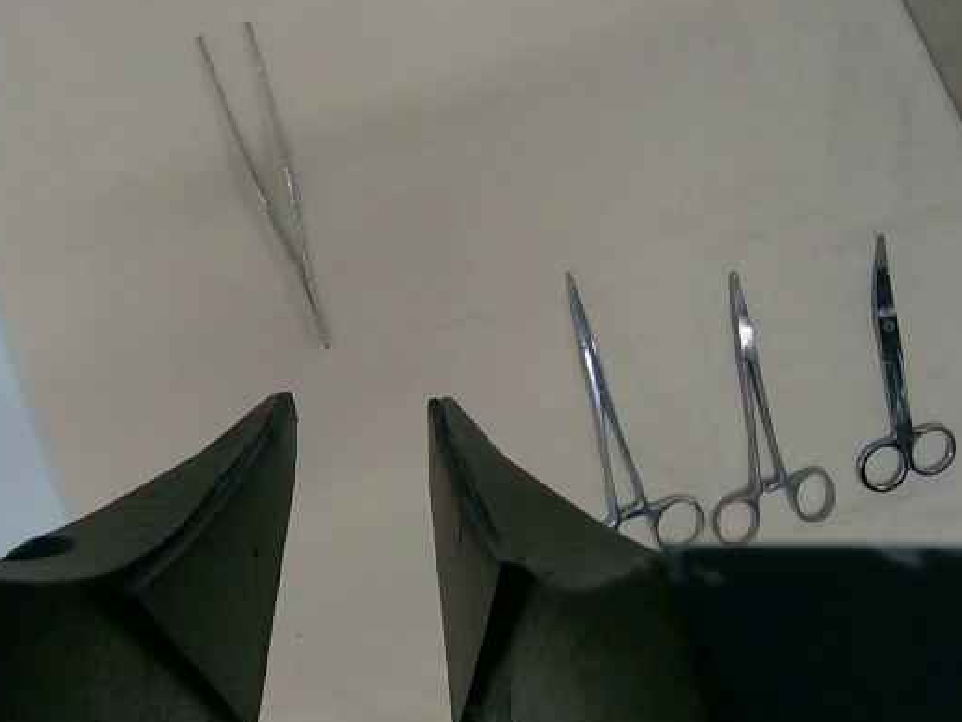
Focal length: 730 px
How far must the jaws travel forward to reach the level of the scissors seen at <905, 435>?
1: 7.0 cm 2: 4.3 cm 3: 11.4 cm
3: 11.4 cm
Where does the scissors seen at <905, 435> sit, left or right, with respect to the gripper?
1: right 2: left
1: right
